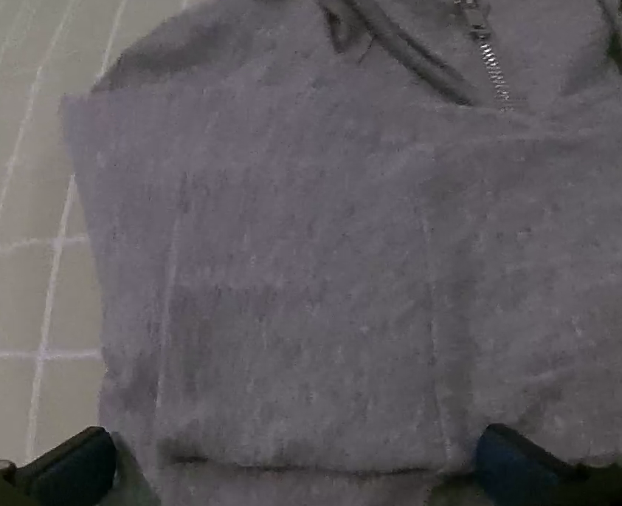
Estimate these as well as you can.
Can you tell how far the grey hoodie seen at (445, 208) is from the camera (cm)?
Answer: About 16.8 cm.
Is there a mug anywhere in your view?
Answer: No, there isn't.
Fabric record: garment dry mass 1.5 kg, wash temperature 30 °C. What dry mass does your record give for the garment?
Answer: 1.5 kg
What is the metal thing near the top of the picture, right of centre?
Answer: It is a zip with a pull tab.
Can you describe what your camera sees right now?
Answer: A grey garment with a metal zip near the top is spread over a pale surface marked with white grid lines. My two dark gripper fingers show at the bottom left and bottom right corners.
